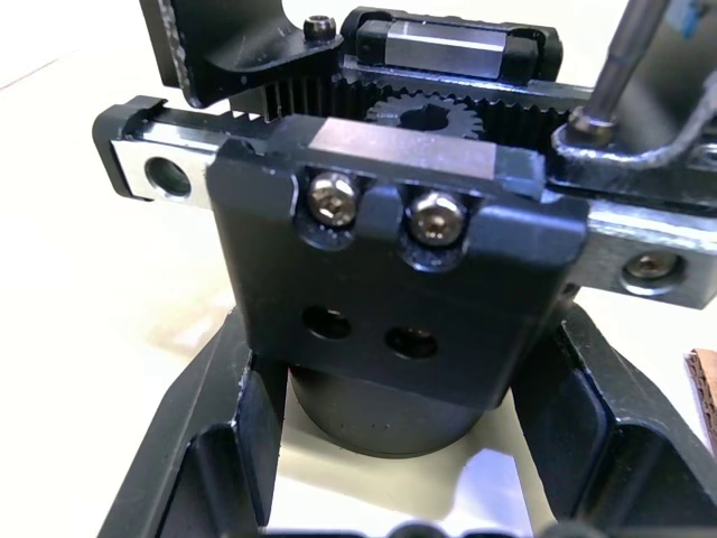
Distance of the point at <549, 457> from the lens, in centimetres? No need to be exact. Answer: 7 centimetres
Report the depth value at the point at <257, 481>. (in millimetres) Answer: 65 millimetres
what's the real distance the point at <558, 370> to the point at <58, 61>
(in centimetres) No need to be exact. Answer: 29 centimetres
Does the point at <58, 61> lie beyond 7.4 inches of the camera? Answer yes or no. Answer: Yes
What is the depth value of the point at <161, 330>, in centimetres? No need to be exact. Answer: 11 centimetres
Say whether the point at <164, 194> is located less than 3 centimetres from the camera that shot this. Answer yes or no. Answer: No
